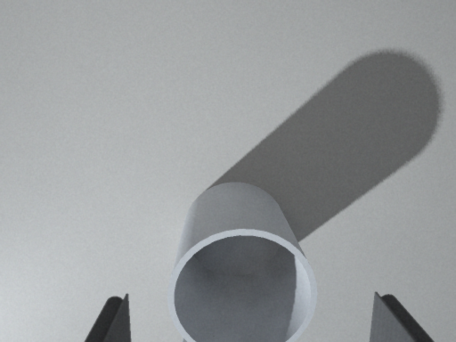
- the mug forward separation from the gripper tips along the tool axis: 4.9 inches
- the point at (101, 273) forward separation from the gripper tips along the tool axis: 5.0 inches
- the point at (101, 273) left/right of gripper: left
